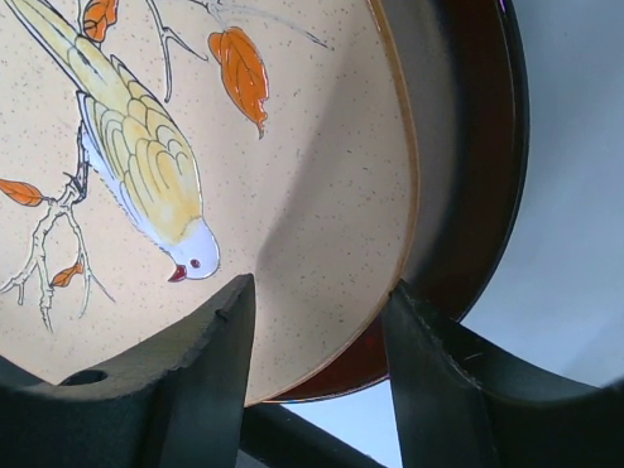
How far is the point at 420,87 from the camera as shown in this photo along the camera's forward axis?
117 millimetres

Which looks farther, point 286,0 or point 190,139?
point 190,139

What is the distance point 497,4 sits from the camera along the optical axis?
0.11m

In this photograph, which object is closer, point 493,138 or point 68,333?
point 493,138

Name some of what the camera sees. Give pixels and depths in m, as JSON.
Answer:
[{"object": "dark-red-rimmed tan plate", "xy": [486, 114], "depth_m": 0.122}]

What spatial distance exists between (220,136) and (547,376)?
0.10 meters

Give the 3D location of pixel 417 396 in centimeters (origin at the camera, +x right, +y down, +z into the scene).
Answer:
(2.0, 3.1, 9.7)

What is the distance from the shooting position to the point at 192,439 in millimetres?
82

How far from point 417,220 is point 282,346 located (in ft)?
0.20

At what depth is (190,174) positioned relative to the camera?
0.15 metres

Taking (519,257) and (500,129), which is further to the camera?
(519,257)

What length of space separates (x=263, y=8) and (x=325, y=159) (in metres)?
0.04

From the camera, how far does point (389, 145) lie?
121 mm

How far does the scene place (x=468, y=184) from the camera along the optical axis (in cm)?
13.2

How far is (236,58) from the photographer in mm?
128

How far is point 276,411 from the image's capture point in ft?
0.77

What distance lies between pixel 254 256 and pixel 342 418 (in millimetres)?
96

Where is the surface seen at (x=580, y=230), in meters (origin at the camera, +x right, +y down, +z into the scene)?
(0.077, -0.001, 0.140)
